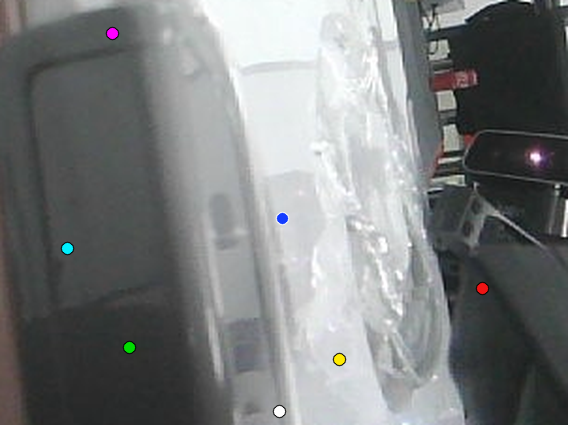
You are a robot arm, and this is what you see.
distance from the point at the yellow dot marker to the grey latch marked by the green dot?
The distance from the point at the yellow dot marker to the grey latch marked by the green dot is 0.093 metres.

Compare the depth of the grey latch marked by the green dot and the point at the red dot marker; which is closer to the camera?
Of the two, the grey latch marked by the green dot and the point at the red dot marker, the one nearest the camera is the grey latch marked by the green dot.

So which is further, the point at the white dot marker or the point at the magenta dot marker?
Depth comparison of the point at the white dot marker and the point at the magenta dot marker: the farther is the point at the white dot marker.

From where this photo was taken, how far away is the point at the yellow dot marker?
From the viewpoint of this photo, the point at the yellow dot marker is 0.162 metres away.

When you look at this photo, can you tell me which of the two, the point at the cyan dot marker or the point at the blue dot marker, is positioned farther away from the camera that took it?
Of the point at the cyan dot marker and the point at the blue dot marker, the more distant from the viewpoint is the point at the blue dot marker.

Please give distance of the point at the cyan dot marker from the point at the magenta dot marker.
The real-world distance between the point at the cyan dot marker and the point at the magenta dot marker is approximately 0.018 metres.

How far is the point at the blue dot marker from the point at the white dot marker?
distance from the point at the blue dot marker to the point at the white dot marker is roughly 0.046 metres

